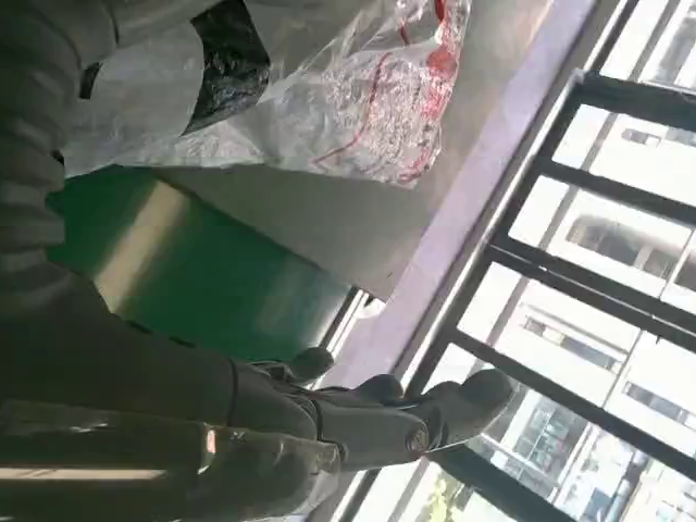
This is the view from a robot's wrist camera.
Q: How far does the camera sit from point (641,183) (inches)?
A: 82.0 in
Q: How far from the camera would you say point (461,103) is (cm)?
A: 58.3 cm
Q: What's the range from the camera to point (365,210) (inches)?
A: 20.6 in
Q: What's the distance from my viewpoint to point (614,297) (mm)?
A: 1995 mm
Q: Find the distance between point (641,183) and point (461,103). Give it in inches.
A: 76.6 in
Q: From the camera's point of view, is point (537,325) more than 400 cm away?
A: no
